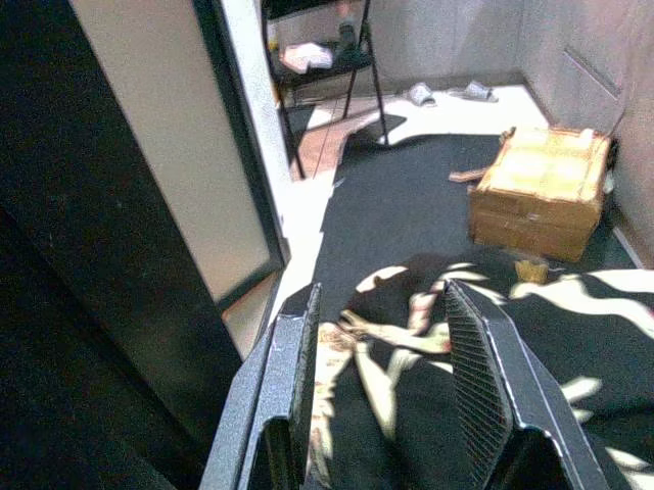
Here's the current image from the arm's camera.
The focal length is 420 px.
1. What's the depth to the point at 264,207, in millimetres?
1097
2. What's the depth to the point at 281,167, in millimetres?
1203
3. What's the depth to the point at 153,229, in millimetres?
265
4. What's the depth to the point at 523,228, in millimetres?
1096
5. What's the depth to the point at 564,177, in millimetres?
1059
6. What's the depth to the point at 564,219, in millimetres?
1022
